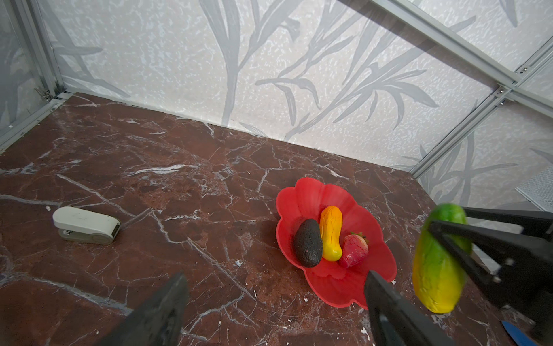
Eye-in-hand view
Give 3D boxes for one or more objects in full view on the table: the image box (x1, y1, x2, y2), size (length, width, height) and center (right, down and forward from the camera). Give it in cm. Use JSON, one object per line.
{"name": "white stapler", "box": [53, 206, 121, 245], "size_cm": [6.7, 2.4, 4.0], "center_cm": [-25.1, 7.0, 25.8]}

